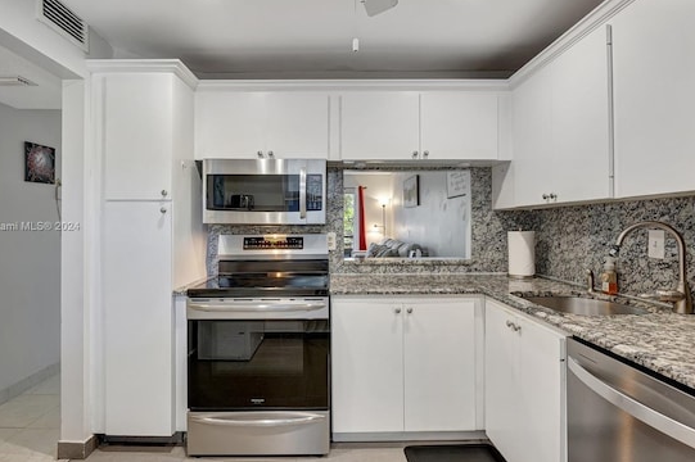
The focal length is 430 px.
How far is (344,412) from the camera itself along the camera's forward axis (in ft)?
8.00

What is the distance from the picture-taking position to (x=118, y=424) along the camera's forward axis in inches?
91.8

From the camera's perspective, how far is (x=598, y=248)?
2.42m

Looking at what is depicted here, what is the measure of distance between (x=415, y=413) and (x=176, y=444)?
1378 mm

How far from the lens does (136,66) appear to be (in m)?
2.30

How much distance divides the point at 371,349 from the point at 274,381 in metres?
0.57

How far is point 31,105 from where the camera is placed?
3.14 metres

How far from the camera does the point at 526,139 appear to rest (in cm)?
254

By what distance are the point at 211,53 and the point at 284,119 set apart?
2.17 ft

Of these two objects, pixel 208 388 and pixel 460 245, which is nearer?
pixel 208 388

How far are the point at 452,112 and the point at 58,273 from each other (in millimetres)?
3408

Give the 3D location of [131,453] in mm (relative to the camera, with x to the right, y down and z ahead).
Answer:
(-1197, 1234, 2331)

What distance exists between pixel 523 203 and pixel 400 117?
2.96ft

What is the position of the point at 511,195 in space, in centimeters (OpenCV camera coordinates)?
(103, -22, 275)

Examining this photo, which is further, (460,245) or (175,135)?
(460,245)

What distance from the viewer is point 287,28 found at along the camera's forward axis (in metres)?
2.38

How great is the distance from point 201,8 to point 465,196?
2.06 meters

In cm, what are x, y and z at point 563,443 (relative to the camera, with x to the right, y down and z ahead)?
(81, 80, 166)

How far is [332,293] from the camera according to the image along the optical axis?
2410 mm

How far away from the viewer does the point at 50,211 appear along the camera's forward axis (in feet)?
11.5

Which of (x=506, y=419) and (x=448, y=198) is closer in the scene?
(x=506, y=419)
